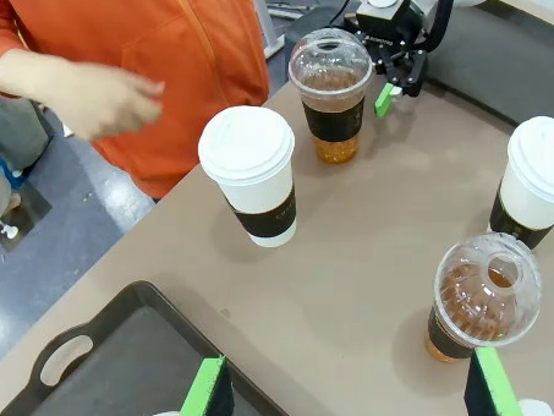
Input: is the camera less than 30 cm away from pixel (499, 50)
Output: No
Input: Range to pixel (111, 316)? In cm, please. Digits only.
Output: 49.1
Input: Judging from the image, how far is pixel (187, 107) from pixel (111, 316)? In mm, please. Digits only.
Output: 352
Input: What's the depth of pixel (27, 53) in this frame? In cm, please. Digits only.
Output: 46.1
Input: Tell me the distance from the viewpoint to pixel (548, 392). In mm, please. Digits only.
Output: 386
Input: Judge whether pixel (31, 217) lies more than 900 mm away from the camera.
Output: Yes
